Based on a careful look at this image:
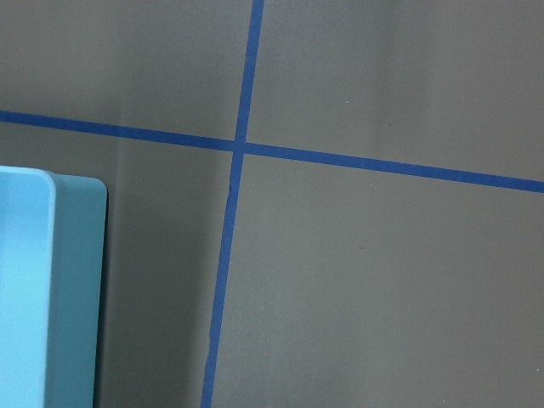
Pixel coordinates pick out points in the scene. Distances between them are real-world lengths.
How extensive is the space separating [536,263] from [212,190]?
0.32 metres

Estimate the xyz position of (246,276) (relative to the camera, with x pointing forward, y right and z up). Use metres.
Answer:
(0.376, -0.024, -0.071)

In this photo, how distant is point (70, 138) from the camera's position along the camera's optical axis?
367 mm

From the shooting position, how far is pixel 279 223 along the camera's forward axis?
1.221 ft

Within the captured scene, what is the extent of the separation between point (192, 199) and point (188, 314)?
4.38 inches

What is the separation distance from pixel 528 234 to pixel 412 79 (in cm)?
18.4

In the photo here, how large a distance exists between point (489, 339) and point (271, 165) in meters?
0.27

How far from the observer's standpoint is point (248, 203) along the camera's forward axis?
37.1 centimetres

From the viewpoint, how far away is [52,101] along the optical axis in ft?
1.20

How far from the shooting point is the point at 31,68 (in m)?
0.36

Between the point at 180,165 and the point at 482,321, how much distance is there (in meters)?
0.33

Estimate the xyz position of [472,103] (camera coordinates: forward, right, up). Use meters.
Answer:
(0.363, 0.185, 0.092)

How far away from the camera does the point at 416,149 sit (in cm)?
36.6

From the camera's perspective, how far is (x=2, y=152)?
36.8cm

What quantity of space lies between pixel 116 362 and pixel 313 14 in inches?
14.94

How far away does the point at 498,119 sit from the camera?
0.36 m

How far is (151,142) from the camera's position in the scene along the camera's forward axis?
367mm

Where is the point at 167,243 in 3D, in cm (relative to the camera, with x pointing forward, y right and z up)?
(37.4, -10.0, -3.9)
